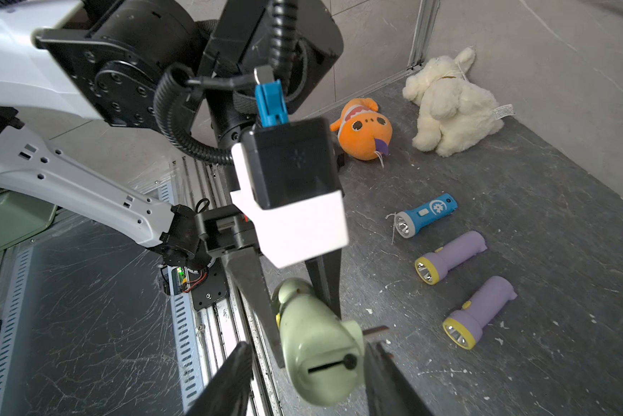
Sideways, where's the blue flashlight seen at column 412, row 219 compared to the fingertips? 0.185 m right.
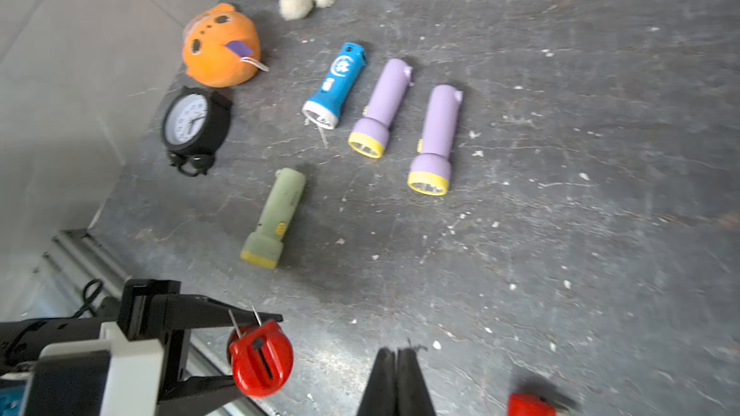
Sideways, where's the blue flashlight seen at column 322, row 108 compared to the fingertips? 0.105 m left.
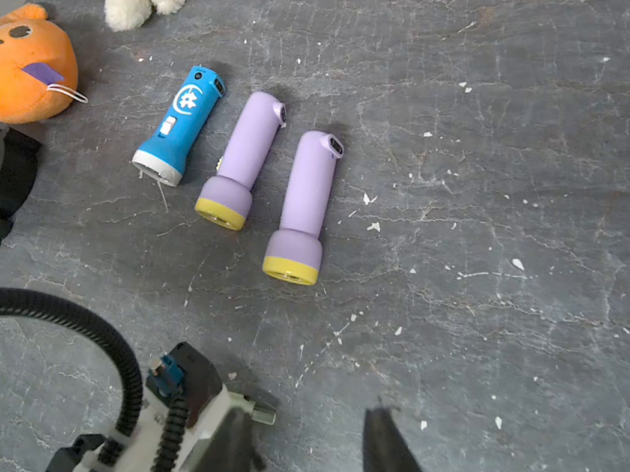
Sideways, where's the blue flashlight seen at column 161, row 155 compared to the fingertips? 0.142 m left.
